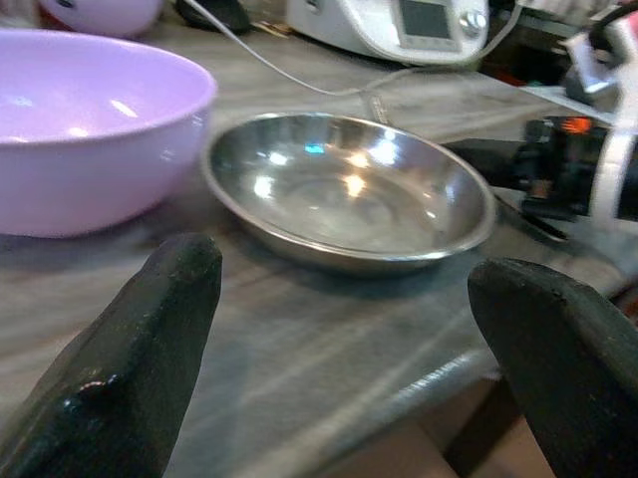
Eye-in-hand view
Operator: Order the spot at (273, 150) and the spot at (47, 165) by distance to the camera: which is closest?
Robot: The nearer one is the spot at (47, 165).
Operator: Order the spot at (482, 156) and the spot at (341, 335) by distance to the camera: which is closest?
Robot: The nearer one is the spot at (341, 335).
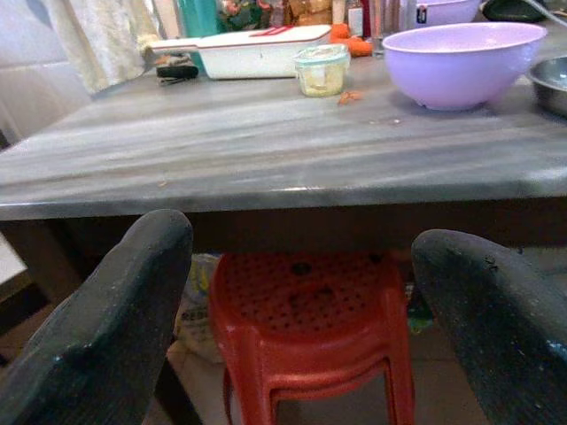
Operator: Order the spot at (537, 133) and the spot at (255, 310) by distance to the camera: which is closest?
Robot: The nearer one is the spot at (537, 133).
Operator: Order the spot at (186, 270) and the spot at (454, 205) by distance to the camera: which is closest?
Robot: The nearer one is the spot at (186, 270).
